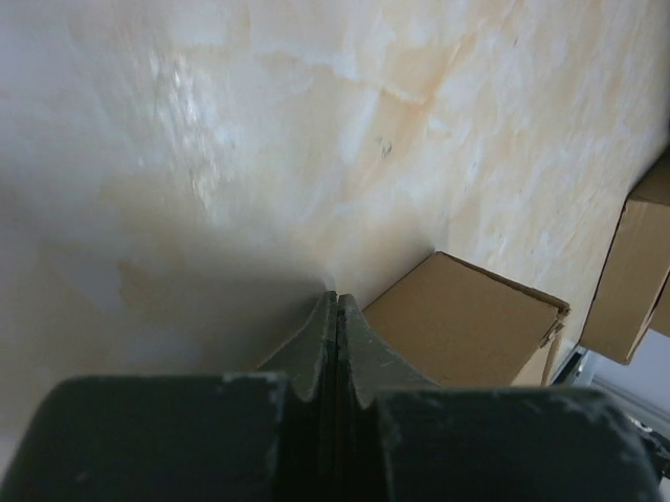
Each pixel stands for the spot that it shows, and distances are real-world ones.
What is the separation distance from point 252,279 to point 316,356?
0.043m

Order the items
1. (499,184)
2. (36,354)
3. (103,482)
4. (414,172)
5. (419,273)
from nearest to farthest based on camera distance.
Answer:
(103,482) → (36,354) → (414,172) → (419,273) → (499,184)

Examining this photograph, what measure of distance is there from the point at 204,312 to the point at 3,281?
0.154ft

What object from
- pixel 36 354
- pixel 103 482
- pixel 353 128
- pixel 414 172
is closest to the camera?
pixel 103 482

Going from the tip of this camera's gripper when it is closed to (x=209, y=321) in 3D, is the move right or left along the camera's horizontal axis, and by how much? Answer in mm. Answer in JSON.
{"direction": "left", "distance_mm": 39}

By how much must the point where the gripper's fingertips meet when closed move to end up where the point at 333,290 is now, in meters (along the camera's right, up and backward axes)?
(-0.004, 0.005, -0.003)

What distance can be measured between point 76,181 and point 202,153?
2.7 cm

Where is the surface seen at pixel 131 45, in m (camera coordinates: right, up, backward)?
(-0.041, 0.040, -0.079)

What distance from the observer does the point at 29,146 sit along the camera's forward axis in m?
0.074

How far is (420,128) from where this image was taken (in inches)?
5.95

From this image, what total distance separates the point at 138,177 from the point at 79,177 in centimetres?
1.1

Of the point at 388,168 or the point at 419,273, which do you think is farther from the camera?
the point at 419,273

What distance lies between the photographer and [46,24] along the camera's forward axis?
0.227 ft

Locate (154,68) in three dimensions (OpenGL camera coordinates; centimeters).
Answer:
(-3.8, 3.8, -8.3)

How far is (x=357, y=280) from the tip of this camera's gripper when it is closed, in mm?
14

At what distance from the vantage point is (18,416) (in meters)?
0.091

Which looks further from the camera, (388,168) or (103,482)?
(388,168)

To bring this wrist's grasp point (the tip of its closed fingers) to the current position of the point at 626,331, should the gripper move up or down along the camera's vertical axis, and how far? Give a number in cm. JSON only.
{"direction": "down", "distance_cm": 8.7}

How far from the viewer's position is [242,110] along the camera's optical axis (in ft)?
0.328

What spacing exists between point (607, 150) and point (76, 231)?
0.380 m

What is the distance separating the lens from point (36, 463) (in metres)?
0.030

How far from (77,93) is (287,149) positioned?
0.168 feet

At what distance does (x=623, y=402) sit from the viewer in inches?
31.80

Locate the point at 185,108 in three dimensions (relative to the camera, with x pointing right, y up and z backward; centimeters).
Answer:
(-3.4, 3.2, -9.1)

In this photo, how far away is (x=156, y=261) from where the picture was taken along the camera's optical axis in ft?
0.327

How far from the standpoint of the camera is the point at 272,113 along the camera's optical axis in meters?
0.106

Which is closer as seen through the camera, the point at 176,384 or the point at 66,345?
the point at 176,384
